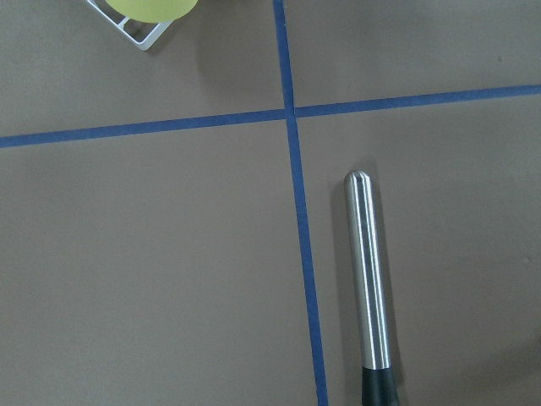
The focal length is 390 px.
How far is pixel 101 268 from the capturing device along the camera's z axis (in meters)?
0.36

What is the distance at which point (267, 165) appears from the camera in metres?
0.36

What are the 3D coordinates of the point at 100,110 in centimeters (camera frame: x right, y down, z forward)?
(-15.7, -8.8, 36.2)

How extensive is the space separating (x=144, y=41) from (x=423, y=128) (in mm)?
269

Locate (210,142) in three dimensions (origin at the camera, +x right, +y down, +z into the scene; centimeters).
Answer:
(-5.6, -5.8, 36.4)

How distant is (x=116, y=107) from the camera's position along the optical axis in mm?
363

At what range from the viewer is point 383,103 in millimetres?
370

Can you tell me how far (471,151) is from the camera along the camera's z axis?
0.37 m

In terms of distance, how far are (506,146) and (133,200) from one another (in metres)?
0.35

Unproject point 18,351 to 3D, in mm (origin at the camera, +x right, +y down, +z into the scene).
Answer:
(-228, 132, 353)

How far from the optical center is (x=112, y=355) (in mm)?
356

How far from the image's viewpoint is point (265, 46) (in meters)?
0.37

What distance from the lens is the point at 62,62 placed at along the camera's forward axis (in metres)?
0.36

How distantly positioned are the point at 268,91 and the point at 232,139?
57 millimetres

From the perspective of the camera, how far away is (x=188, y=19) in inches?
14.46

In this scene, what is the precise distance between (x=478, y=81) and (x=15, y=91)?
1.420ft

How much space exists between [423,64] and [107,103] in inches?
11.71

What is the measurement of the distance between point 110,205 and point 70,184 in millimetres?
41
